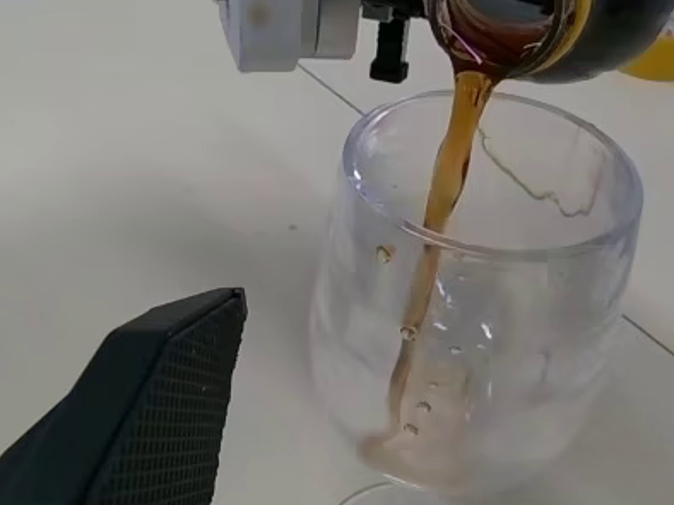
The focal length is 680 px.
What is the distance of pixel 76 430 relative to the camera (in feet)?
0.215

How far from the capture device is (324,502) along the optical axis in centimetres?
26.3

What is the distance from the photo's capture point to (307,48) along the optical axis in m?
0.179

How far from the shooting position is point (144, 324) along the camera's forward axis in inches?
3.30

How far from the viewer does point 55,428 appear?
2.62 inches

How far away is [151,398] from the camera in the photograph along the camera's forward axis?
71 millimetres

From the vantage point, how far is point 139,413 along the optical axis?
6.8cm
